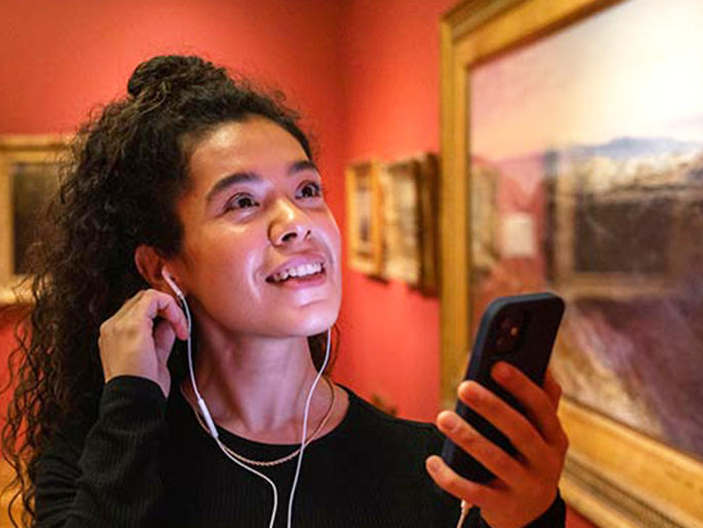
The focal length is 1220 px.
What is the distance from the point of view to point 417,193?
5177 millimetres

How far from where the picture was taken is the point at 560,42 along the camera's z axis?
3.81 meters

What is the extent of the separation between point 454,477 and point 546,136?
2726 mm

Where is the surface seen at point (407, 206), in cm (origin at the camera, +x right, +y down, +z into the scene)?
(24, -25, 537)

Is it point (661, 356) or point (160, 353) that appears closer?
point (160, 353)

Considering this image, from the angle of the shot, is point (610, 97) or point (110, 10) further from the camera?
point (110, 10)

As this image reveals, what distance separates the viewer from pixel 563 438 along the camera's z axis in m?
1.44

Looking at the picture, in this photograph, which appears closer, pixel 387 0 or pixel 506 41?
pixel 506 41

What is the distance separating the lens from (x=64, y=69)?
696cm

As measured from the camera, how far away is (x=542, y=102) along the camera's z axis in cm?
398

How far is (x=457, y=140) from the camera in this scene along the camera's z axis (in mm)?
4805

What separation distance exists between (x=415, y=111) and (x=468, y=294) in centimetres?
115

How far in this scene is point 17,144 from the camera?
687 centimetres

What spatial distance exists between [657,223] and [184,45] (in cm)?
426

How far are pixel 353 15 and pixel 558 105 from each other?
3134 millimetres

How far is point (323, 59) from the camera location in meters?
7.25

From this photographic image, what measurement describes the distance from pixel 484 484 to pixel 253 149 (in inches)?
22.4

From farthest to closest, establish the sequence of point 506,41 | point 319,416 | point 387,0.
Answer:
point 387,0 > point 506,41 > point 319,416

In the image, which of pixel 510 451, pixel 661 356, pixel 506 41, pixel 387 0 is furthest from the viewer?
pixel 387 0

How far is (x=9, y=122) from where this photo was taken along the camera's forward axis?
6928 millimetres

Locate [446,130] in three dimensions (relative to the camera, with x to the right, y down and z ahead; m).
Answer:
(0.37, -0.53, 4.92)

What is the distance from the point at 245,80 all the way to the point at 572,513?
251 cm

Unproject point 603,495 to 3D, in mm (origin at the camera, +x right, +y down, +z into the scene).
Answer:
(712, 662, 3634)
